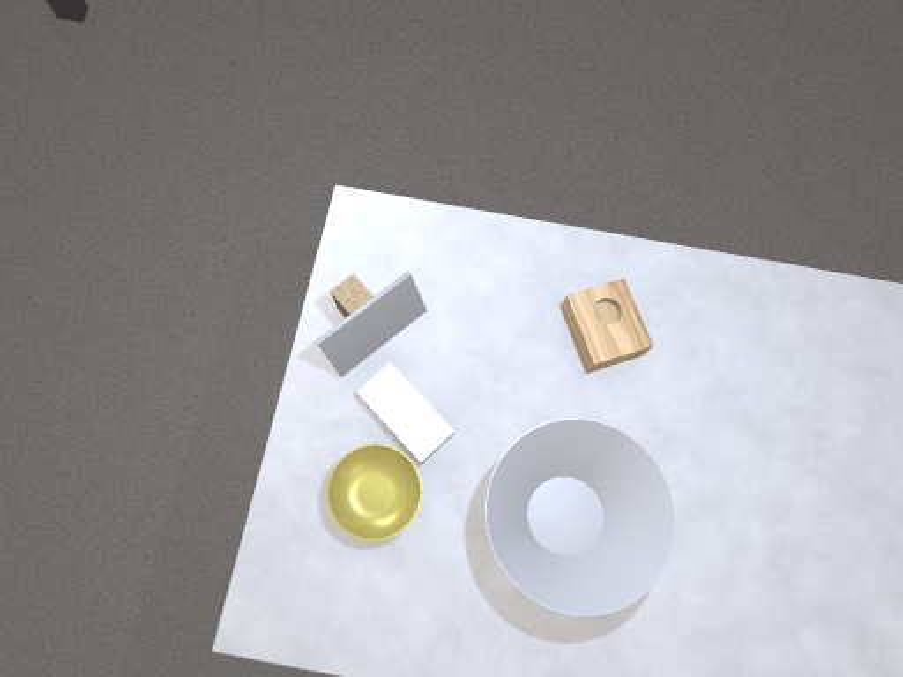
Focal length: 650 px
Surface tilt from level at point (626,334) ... 0 deg
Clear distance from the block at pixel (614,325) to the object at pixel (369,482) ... 29.8 cm
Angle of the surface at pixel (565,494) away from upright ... 90 deg
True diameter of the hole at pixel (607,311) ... 4.3 cm
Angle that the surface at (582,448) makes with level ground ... 56 deg
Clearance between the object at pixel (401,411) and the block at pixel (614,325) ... 22.4 cm
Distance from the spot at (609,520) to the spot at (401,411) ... 33.9 cm
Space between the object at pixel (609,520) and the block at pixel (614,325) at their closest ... 10.4 cm
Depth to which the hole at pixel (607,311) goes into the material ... 1.8 cm
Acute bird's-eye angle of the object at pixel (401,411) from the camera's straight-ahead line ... 48 deg
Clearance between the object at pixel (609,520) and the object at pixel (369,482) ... 10.6 cm
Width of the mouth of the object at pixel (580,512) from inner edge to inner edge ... 24.5 cm
